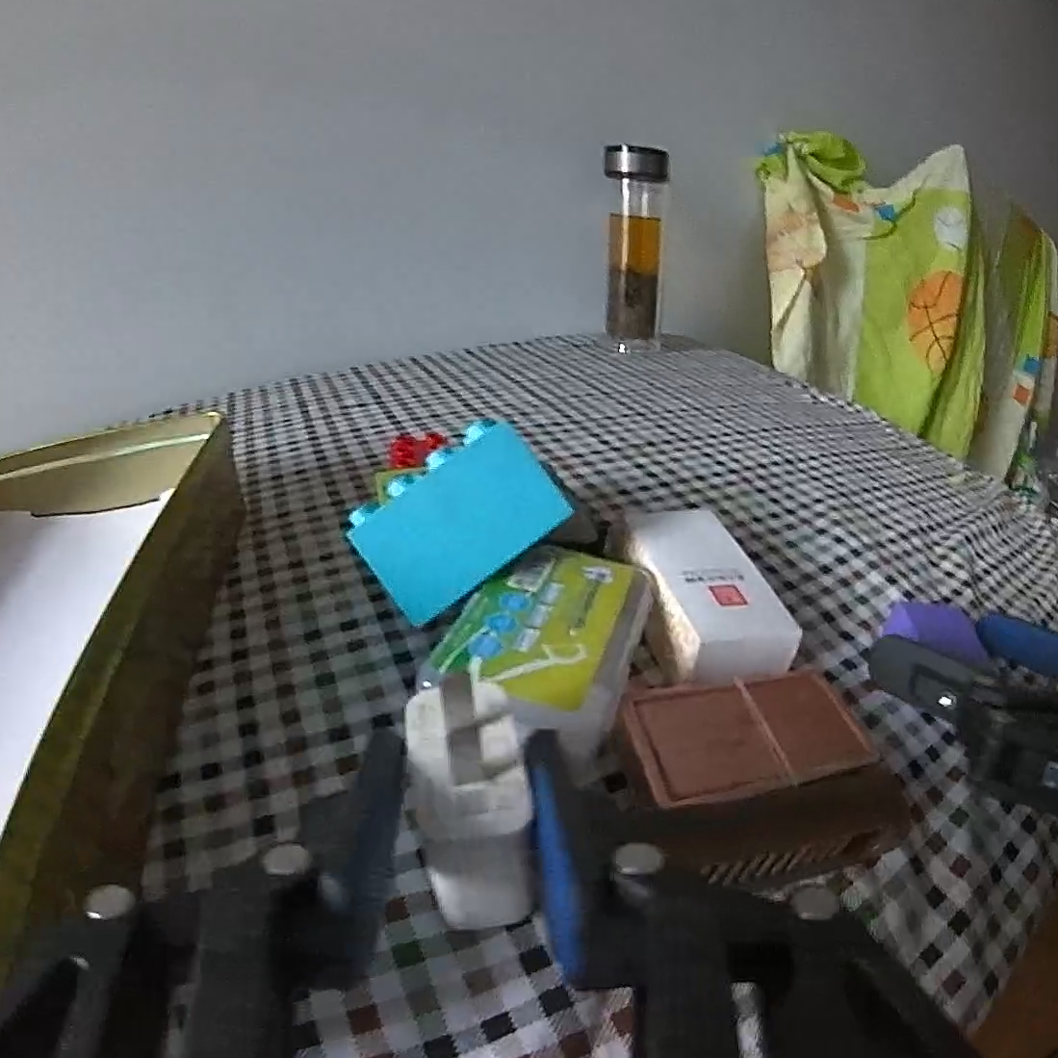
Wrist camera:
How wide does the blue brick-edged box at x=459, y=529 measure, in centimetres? 4.2 centimetres
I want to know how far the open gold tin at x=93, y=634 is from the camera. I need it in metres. 0.127 metres
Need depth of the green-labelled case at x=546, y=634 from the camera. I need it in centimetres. 16.6 centimetres
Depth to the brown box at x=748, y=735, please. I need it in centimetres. 14.2 centimetres
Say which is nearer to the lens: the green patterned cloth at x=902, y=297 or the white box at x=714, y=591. the white box
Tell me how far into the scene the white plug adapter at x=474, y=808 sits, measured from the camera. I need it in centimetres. 10.5 centimetres
